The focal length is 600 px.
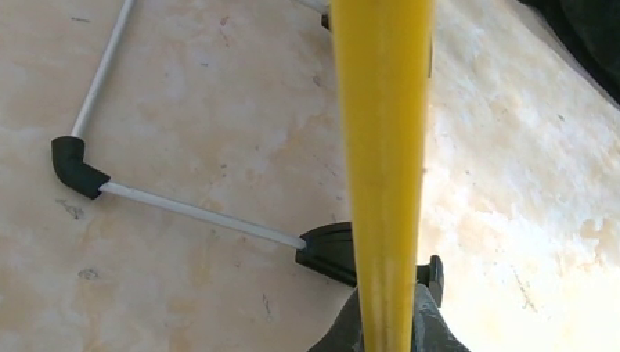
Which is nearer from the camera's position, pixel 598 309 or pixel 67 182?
pixel 67 182

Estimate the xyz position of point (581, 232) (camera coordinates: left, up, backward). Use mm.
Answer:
(-195, -40, -406)

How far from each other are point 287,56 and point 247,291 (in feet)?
0.46

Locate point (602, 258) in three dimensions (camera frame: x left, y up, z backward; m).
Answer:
(-0.210, -0.059, -0.403)

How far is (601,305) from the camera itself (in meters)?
0.37

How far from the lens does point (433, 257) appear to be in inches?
11.94

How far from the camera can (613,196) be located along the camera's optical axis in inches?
18.10

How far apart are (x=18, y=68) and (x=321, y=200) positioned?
0.14 meters

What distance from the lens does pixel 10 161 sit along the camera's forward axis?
0.23 metres

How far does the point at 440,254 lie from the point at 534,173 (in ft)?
0.45

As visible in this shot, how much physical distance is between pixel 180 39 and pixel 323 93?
79mm

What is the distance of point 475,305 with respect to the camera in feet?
1.02

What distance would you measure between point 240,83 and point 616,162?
1.169 ft

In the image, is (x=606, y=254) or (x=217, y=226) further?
(x=606, y=254)

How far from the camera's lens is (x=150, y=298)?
225 mm

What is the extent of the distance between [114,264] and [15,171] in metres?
0.05

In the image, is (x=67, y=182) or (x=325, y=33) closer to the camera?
(x=67, y=182)

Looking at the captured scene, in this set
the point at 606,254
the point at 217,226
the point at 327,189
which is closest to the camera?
the point at 217,226

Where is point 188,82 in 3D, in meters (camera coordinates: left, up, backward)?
(0.054, 0.042, -0.288)

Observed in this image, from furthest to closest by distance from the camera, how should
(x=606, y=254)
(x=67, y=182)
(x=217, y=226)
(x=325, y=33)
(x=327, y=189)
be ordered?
(x=606, y=254) > (x=325, y=33) > (x=327, y=189) > (x=217, y=226) > (x=67, y=182)

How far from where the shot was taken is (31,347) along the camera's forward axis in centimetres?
19.8

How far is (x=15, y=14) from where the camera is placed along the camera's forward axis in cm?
26.0

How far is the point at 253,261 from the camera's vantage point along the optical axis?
10.07 inches
